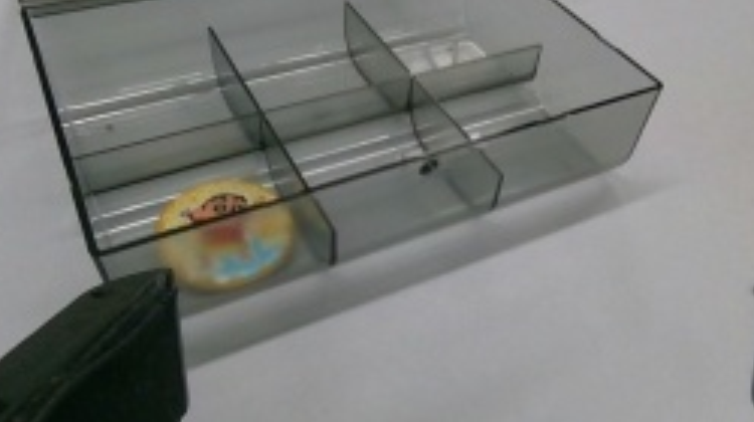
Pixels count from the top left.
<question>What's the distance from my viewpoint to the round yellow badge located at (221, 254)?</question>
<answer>0.182 metres</answer>
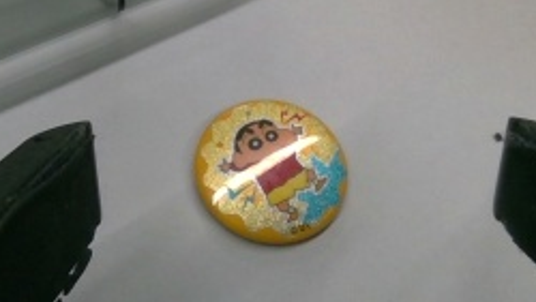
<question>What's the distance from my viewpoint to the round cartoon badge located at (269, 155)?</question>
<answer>0.133 metres</answer>
